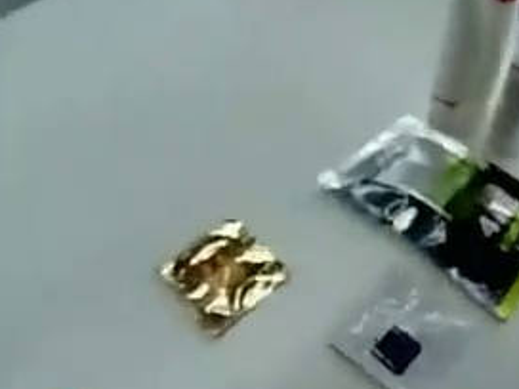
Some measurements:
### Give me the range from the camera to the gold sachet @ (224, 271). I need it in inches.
I'd estimate 9.7 inches.

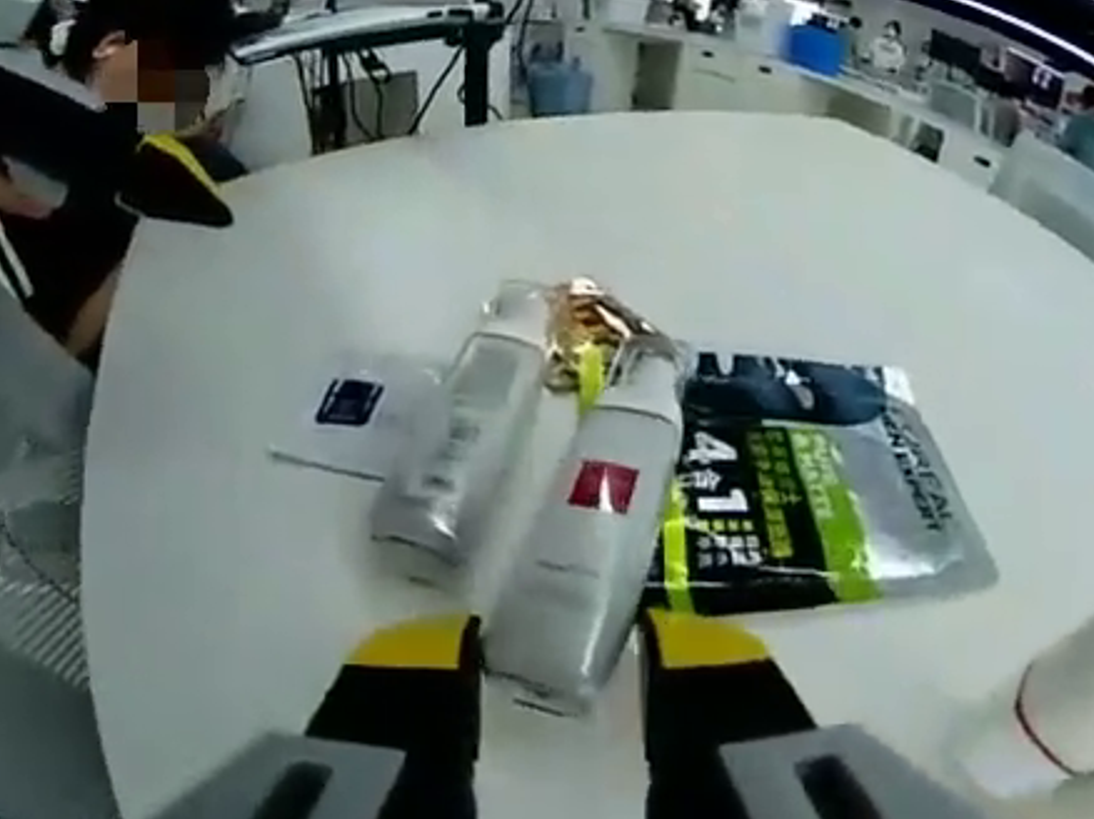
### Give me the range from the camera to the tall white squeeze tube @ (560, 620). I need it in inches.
I'd estimate 4.0 inches.

